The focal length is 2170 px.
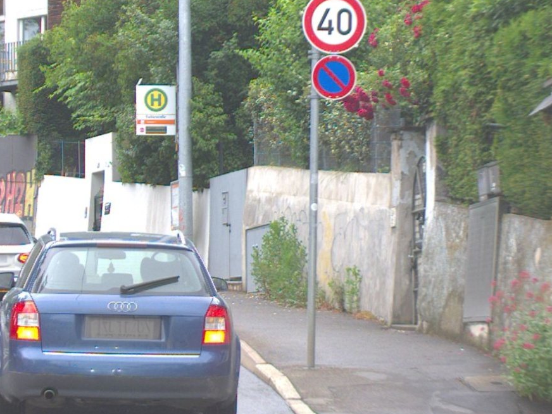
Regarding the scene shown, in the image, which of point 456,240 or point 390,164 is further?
point 390,164

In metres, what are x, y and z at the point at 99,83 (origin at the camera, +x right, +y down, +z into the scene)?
(-4.00, -2.76, 48.84)

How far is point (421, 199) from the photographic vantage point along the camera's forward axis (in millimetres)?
26833

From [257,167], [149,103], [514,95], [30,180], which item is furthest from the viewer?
[30,180]

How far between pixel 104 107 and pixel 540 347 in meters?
31.0

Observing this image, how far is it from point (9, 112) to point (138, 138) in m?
19.7

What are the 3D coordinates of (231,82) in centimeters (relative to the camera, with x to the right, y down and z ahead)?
(-82, -226, 3960)

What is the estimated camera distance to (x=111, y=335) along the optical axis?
46.7 ft

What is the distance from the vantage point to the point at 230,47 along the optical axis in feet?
131

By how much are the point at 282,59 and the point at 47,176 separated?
2191 centimetres

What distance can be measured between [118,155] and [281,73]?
1530 cm

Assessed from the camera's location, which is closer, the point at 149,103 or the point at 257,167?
the point at 257,167

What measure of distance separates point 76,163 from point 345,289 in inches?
930

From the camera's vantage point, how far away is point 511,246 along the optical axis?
21.8m

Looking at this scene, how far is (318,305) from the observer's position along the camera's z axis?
101ft

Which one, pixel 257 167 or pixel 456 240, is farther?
pixel 257 167

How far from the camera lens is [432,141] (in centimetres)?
2688

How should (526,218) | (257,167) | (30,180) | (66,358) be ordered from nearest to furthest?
(66,358)
(526,218)
(257,167)
(30,180)

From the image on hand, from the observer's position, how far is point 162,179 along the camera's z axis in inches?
1751

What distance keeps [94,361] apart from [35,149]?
41.5m

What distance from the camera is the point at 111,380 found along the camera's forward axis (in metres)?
14.2

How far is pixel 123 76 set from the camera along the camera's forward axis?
151ft

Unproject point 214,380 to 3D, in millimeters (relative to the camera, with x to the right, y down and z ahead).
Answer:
(-400, 1133, 14275)
